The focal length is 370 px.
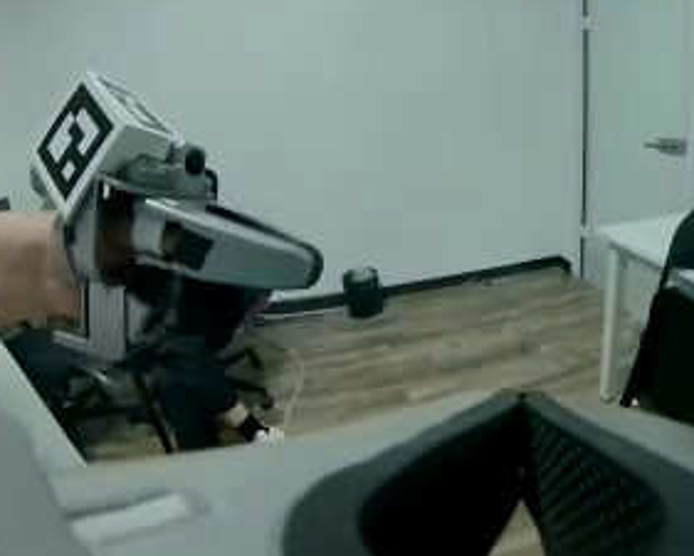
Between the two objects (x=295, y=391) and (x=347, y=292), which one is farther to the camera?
(x=347, y=292)

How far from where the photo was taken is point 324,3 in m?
1.884

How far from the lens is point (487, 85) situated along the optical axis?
6.429 ft

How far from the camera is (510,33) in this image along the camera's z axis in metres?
1.826

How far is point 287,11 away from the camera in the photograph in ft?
6.292

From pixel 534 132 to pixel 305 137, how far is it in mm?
1424

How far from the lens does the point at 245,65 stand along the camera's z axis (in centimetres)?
204.7

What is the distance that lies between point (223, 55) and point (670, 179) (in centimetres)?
248.6

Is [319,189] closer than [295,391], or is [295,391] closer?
[295,391]

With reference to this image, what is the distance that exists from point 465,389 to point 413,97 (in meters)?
1.617

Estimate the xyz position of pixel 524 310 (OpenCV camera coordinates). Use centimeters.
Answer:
(101.1, 22.0, 204.0)

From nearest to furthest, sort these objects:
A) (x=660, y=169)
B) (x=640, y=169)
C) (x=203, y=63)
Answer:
(x=660, y=169) < (x=640, y=169) < (x=203, y=63)

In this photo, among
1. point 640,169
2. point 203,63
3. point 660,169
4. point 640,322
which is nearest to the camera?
point 660,169

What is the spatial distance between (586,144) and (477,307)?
1.260 metres

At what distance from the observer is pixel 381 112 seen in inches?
82.01

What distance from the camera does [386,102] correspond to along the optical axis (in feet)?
6.753

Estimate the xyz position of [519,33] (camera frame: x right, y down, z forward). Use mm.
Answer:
(940, -1519, 1816)

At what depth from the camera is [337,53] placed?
1978mm

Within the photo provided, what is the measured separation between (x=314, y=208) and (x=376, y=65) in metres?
0.908

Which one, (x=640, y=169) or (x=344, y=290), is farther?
(x=344, y=290)

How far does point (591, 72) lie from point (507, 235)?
4.004 feet

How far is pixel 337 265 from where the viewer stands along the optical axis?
2.451 m

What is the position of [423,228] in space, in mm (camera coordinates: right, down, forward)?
(463, -305, 2332)
